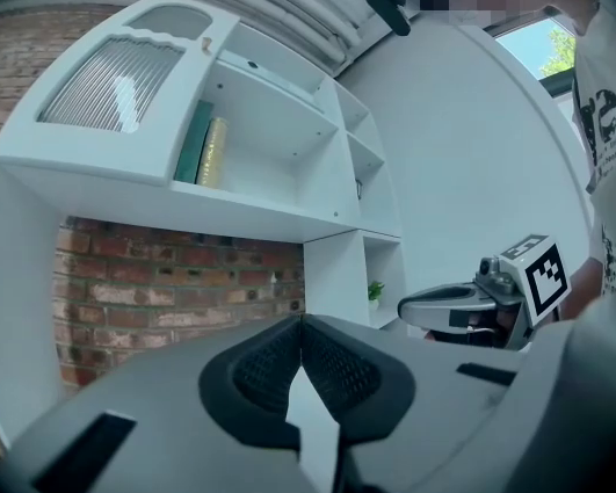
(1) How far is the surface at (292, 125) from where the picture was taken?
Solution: ~47.1 centimetres.
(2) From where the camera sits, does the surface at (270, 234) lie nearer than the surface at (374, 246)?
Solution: Yes.
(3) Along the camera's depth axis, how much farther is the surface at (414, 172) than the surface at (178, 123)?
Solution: ~55.0 centimetres.
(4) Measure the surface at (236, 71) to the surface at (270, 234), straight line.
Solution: ~43.0 centimetres.
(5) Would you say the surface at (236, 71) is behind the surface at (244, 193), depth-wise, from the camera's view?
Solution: No.
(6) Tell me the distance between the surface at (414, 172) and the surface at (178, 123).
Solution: ~91.0 centimetres.
